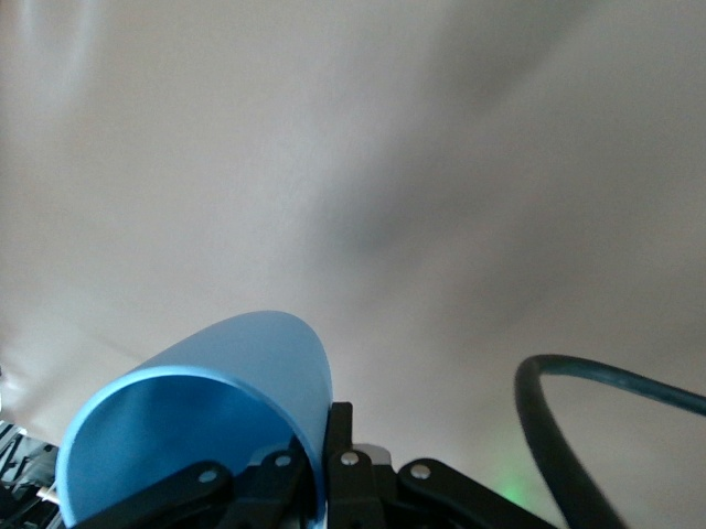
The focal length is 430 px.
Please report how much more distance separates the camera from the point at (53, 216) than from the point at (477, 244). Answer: 12.2 centimetres
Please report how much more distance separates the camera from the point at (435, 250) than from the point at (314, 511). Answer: 25.1 centimetres
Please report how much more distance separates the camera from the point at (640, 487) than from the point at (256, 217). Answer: 14.0 centimetres
